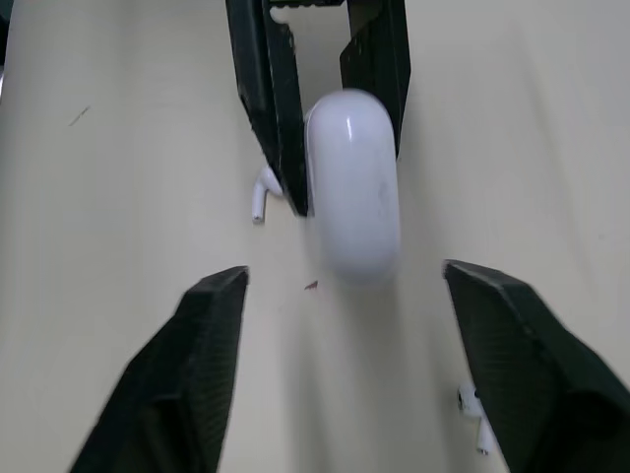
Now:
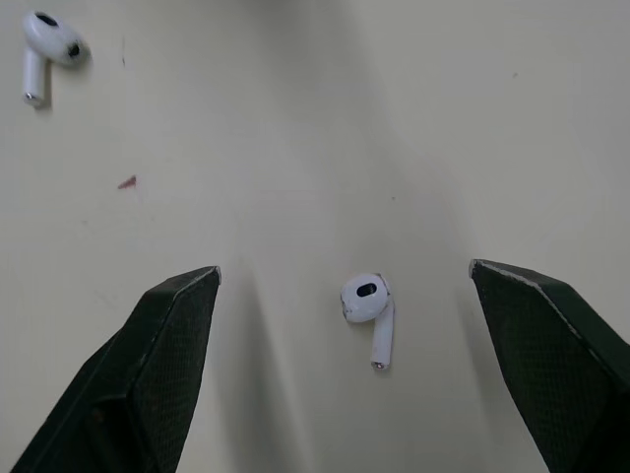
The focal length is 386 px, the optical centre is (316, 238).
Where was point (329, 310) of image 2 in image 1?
[463, 426]
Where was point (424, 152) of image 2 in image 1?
hidden
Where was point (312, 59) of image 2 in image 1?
[462, 225]
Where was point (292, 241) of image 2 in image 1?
[440, 369]
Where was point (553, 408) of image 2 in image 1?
on the gripper
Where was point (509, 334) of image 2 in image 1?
on the gripper
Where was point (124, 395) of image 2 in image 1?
on the gripper
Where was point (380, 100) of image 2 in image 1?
[511, 263]
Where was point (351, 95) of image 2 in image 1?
[490, 257]
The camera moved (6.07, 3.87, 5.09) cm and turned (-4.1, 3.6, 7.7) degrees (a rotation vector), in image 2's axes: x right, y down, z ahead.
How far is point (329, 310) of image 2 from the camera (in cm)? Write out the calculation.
Same point in image 1: (463, 426)
Lens distortion: small
With the camera's turn undone = (463, 426) rotated by (4.1, -3.6, -7.7) degrees = (453, 371)
Shift in x = 453 − 329 = 124 px
Pixels from centre = 453 − 316 = 137 px
Depth = (focal length × move right − pixels from centre × move ahead) / shift = (386 × 6.07 − 137 × 5.09) / 124 = (2343.02 − 697.33) / 124 = 1645.69 / 124 = 13.3 cm
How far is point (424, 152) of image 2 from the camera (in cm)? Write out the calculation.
Same point in image 1: hidden, so can't triangulate
Depth ≈ 14.3 cm
